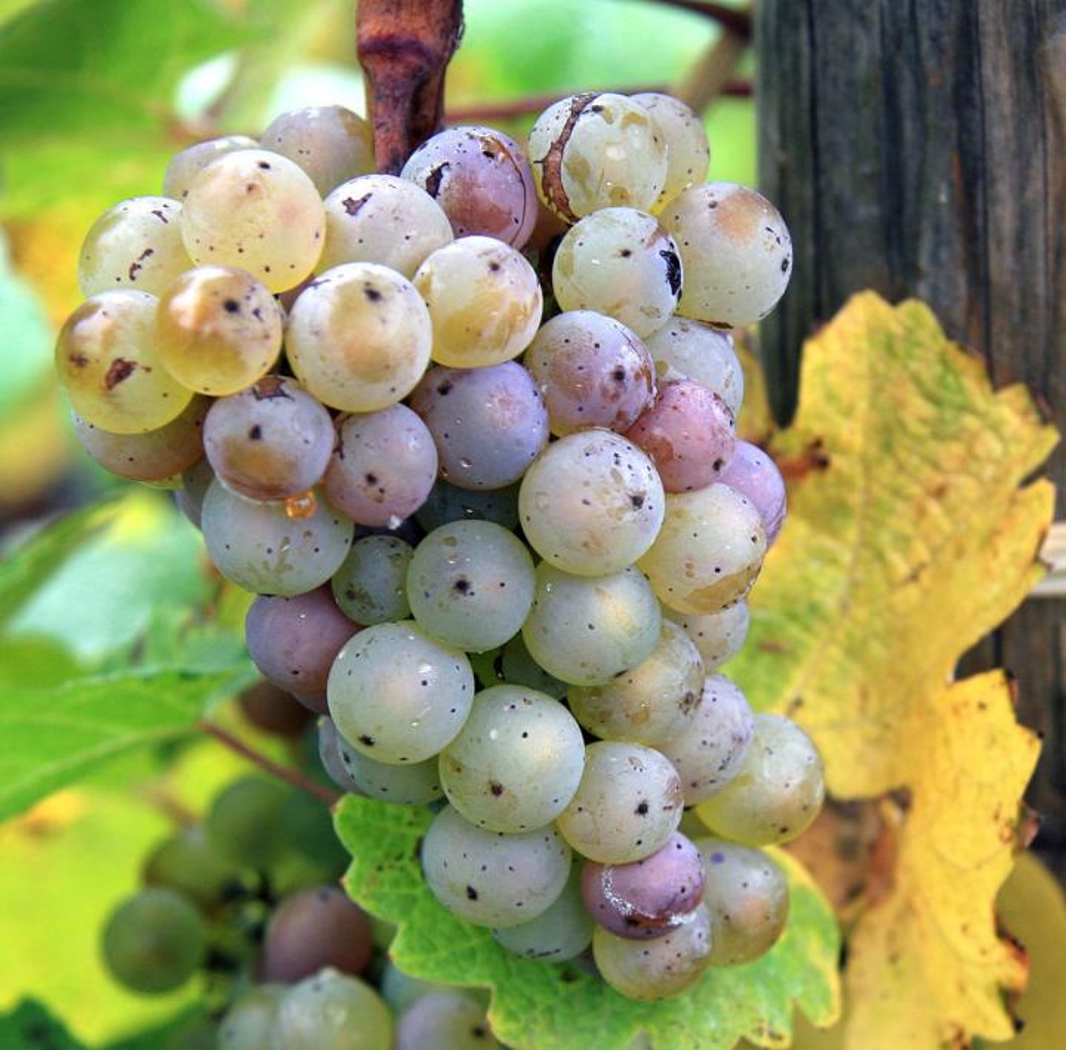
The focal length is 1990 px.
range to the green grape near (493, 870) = 17.8 cm
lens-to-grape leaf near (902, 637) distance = 22.4 cm
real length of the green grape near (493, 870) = 1.3 cm
